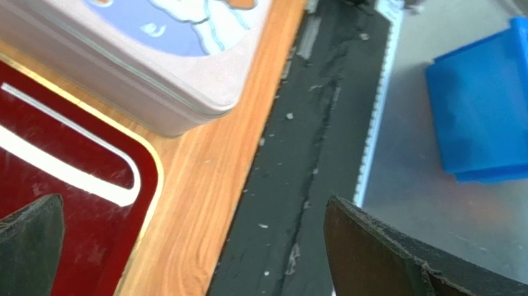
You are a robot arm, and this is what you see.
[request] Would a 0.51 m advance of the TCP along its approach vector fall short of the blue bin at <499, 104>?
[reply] no
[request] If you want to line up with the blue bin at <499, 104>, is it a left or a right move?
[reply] right
